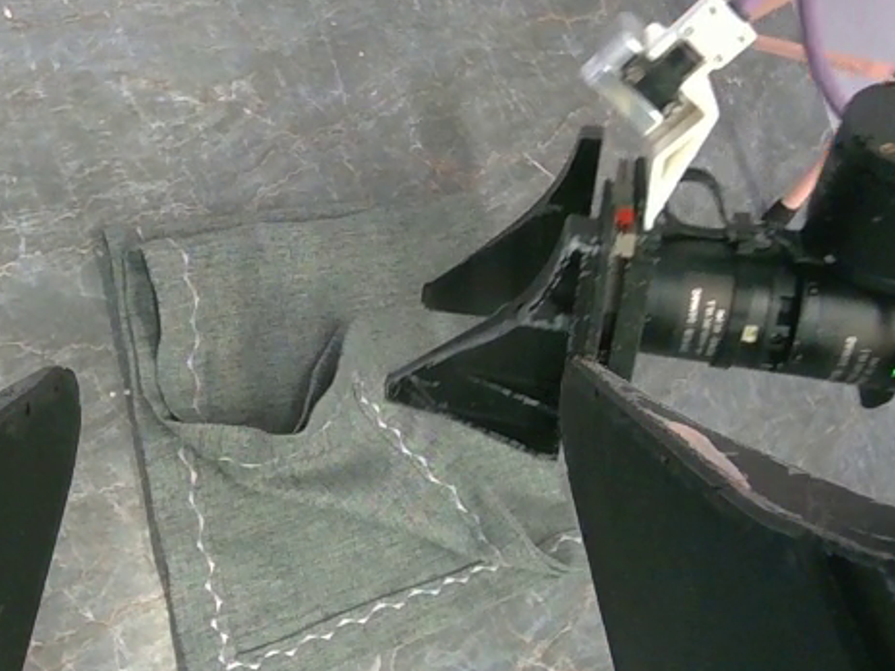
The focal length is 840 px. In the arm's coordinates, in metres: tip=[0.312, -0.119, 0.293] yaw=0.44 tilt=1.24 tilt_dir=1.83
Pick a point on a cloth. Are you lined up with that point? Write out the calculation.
Cloth: pixel (350, 521)
Going straight down, the gripper lands at: (48, 487)
Offset right in the image ~ 0.162 m
Offset up in the image ~ -0.015 m
Image right, in the arm's axes = (cos(yaw), sin(yaw)) = (cos(0.44), sin(0.44)) = (0.905, 0.426)
Image up, in the arm's axes = (-sin(yaw), cos(yaw)) = (-0.426, 0.905)
Move = offset right * image right + offset up * image up = 0.162 * (0.905, 0.426) + (-0.015) * (-0.426, 0.905) = (0.153, 0.055) m
Target = tip + move = (0.312, -0.119) + (0.153, 0.055) = (0.465, -0.064) m
Distance to move = sqrt(0.153**2 + 0.055**2) = 0.163 m
Lined up (within 0.02 m)? 0.163 >= 0.02, so no
